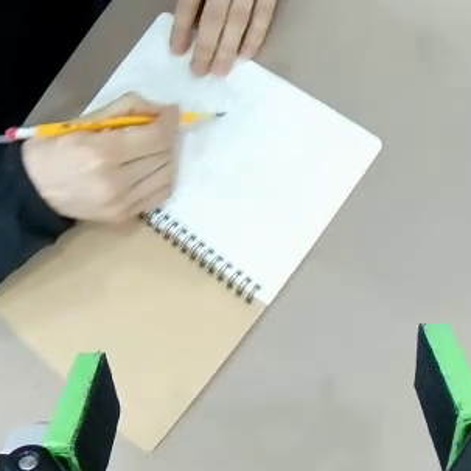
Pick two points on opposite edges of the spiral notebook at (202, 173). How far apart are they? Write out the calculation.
Physical size ≈ 14.5 cm
Edge pixels: (159, 234), (273, 74)
Size in pixels = √((273 - 159)² + (234 - 74)²) = 196 px
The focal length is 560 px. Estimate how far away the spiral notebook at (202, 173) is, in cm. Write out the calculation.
Depth = focal length × physical size / size in pixels = 560 × 14.5 / 196 = 41.4 cm
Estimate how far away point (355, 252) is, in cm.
37.4
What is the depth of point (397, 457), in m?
0.34
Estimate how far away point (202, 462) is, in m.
0.36
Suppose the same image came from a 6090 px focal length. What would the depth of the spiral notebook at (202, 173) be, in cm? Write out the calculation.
Depth = focal length × physical size / size in pixels = 6090 × 14.5 / 196 = 450.5 cm
